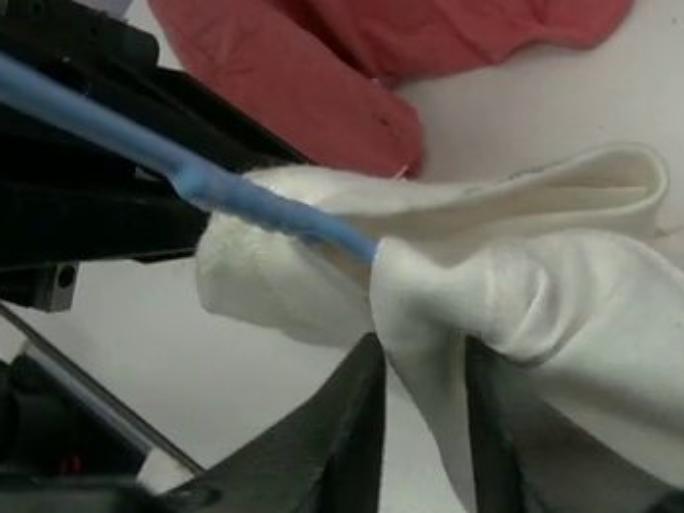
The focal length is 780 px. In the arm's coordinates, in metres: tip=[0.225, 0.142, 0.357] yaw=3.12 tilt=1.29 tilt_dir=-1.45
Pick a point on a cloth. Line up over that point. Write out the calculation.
Cloth: at (482, 264)
Where the gripper would land: (427, 325)
Gap right in the picture ~ 0.016 m
Gap up in the picture ~ 0.006 m
Picture right, in the arm's axes = (cos(yaw), sin(yaw)) = (cos(3.12), sin(3.12)) = (-1.000, 0.022)
Picture up, in the arm's axes = (-sin(yaw), cos(yaw)) = (-0.022, -1.000)
Move = gap right * picture right + gap up * picture up = 0.016 * (-1.000, 0.022) + 0.006 * (-0.022, -1.000) = (-0.016, -0.006) m
New position = tip + move = (0.225, 0.142) + (-0.016, -0.006) = (0.209, 0.136) m
Distance to move = sqrt((-0.016)**2 + (-0.006)**2) = 0.017 m
Lined up before moving (within 0.02 m)? 0.017 < 0.02, so yes
